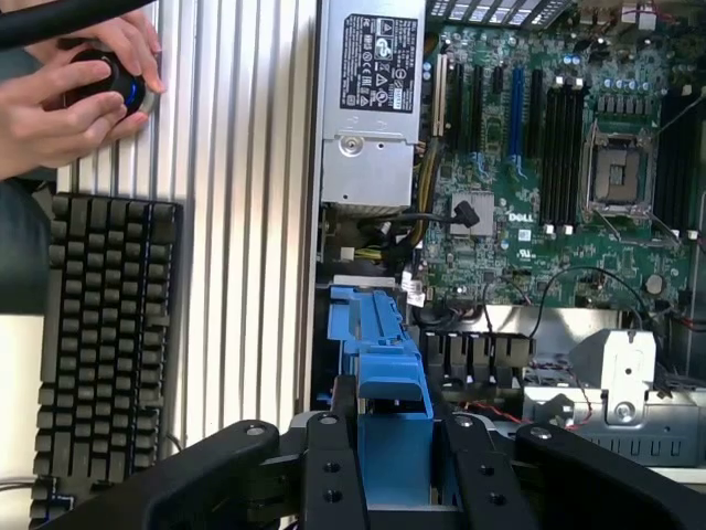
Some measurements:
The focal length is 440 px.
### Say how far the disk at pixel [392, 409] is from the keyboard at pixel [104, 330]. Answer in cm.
about 41 centimetres

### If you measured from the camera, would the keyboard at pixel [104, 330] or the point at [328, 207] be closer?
the point at [328, 207]

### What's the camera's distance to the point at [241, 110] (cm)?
about 46 centimetres

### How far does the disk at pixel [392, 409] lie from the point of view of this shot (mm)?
about 120 millimetres

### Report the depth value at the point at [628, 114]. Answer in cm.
about 45 centimetres

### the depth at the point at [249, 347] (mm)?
about 480 millimetres

